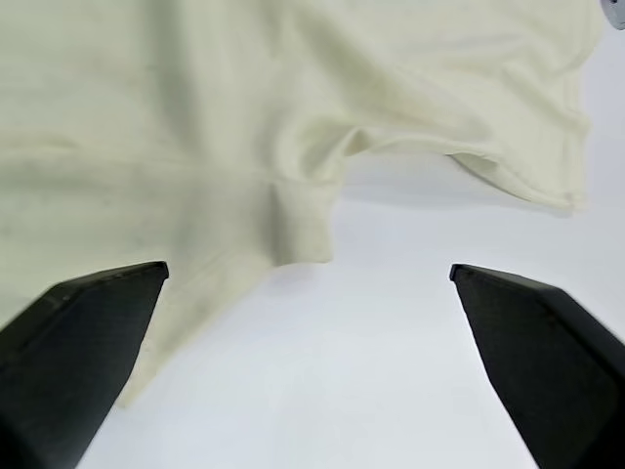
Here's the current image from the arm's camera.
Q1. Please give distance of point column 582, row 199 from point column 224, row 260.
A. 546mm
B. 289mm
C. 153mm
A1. B

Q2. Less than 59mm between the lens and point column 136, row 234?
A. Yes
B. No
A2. B

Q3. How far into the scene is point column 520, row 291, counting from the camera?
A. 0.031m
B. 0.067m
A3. B

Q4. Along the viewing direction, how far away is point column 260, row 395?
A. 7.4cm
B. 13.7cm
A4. B

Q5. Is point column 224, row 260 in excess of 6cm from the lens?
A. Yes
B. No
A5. A

